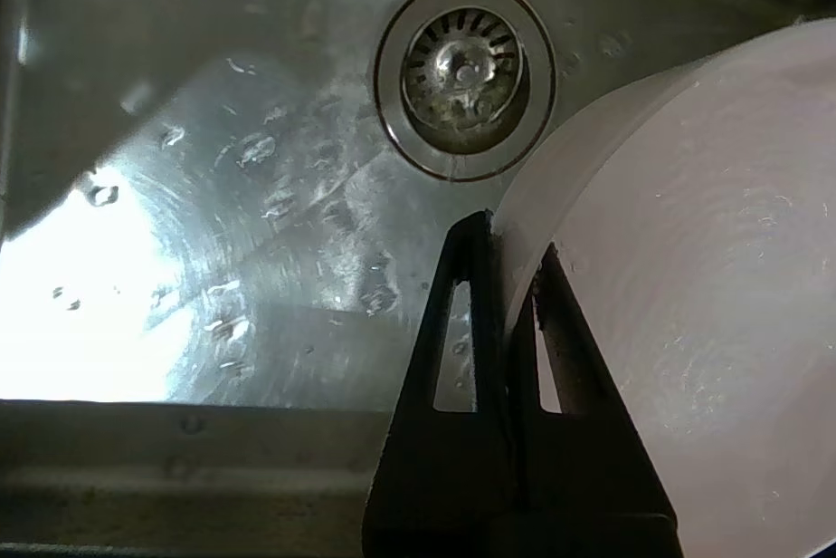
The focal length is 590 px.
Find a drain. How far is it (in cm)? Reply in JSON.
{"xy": [465, 87], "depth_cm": 35.7}
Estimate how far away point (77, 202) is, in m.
0.31
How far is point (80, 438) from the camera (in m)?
0.33
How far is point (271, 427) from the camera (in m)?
0.37
